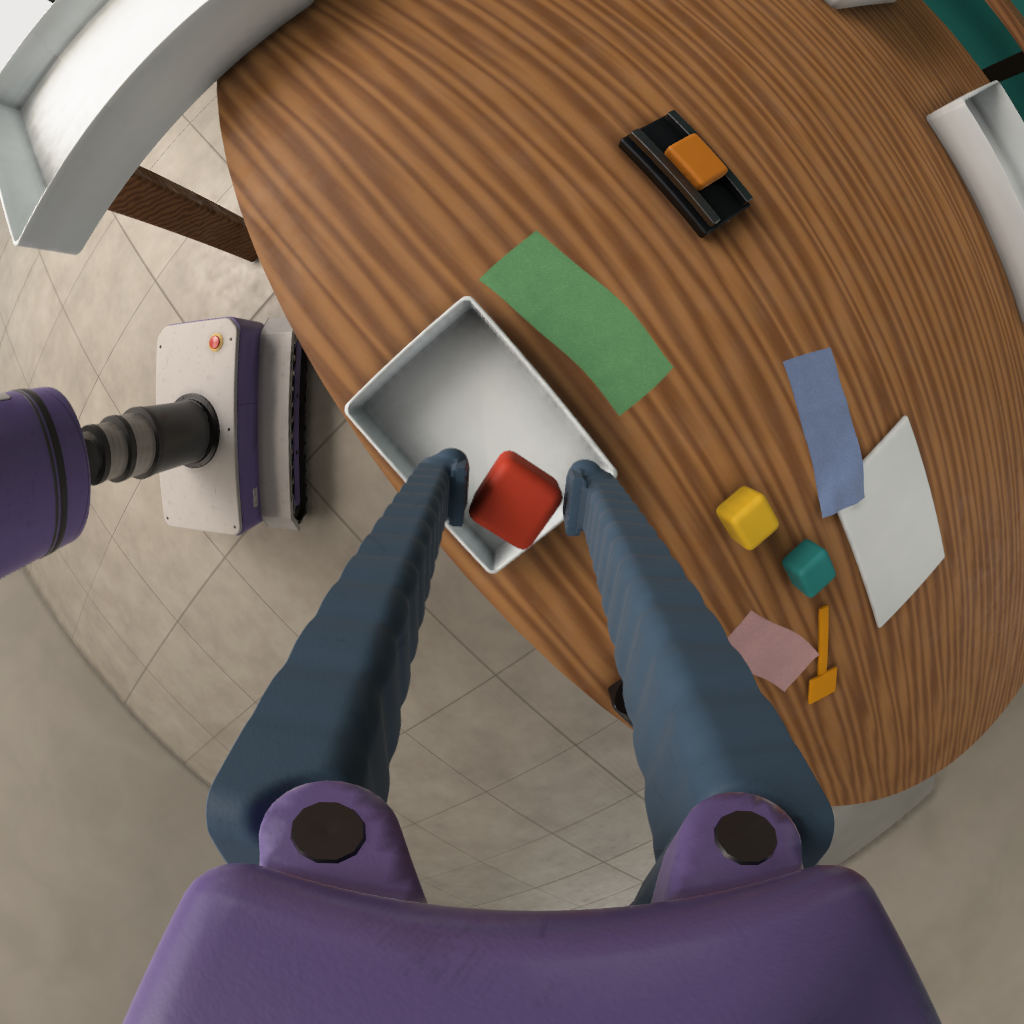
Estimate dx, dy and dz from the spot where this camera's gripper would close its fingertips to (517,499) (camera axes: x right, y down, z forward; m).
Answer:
(0.000, 0.007, -0.017)

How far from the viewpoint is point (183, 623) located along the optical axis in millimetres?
1370

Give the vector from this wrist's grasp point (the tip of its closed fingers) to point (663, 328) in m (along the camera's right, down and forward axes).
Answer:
(0.154, -0.175, 0.113)

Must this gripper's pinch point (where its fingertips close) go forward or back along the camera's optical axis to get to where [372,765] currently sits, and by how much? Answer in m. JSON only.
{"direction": "back", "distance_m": 0.236}

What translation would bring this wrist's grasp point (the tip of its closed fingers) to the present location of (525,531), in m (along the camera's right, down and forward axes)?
(0.006, 0.028, -0.011)

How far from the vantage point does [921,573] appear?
0.487 meters

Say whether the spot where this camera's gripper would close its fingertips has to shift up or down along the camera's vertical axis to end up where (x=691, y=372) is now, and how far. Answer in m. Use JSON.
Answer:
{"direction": "up", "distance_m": 0.132}

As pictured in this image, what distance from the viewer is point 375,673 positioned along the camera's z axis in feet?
0.268

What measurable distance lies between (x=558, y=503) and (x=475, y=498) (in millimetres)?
55

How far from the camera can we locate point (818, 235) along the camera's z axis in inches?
14.69

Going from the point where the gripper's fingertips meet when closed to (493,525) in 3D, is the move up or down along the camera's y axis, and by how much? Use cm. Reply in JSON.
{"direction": "down", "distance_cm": 2.4}

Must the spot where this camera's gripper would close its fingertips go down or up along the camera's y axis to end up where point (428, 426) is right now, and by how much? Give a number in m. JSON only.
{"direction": "up", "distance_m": 0.072}

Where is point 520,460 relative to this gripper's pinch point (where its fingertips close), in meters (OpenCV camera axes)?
(0.003, -0.020, -0.005)

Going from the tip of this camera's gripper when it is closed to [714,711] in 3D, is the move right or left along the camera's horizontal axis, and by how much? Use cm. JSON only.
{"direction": "right", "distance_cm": 3.5}

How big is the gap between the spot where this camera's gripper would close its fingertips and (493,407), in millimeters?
162

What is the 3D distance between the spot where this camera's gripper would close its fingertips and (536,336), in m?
0.200

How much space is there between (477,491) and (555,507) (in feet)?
0.188

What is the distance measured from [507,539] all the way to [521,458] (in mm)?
59

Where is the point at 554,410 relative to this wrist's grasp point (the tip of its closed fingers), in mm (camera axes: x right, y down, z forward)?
(40, -87, 134)

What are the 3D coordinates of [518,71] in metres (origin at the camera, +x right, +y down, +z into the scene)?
(0.007, -0.500, 0.327)
